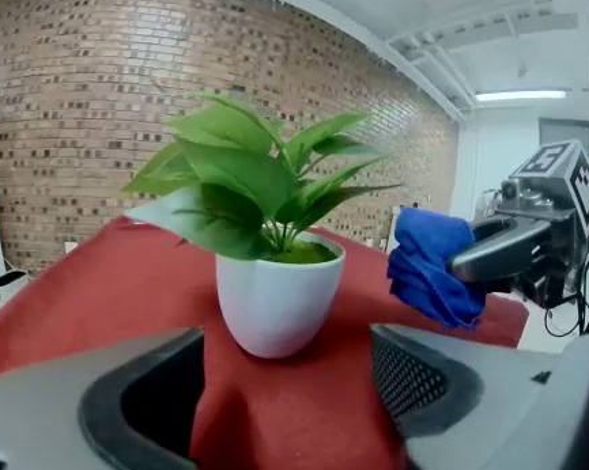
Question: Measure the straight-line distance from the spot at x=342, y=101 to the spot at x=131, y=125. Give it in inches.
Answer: roughly 76.2in

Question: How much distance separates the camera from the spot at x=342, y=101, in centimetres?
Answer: roughly 189.6cm

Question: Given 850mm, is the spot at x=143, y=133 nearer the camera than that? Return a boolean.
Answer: false

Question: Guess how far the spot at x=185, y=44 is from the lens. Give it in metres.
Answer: roughly 1.101m

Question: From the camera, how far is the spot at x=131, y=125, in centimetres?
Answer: roughly 111.3cm

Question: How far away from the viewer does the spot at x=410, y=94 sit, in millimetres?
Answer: roughly 2423mm

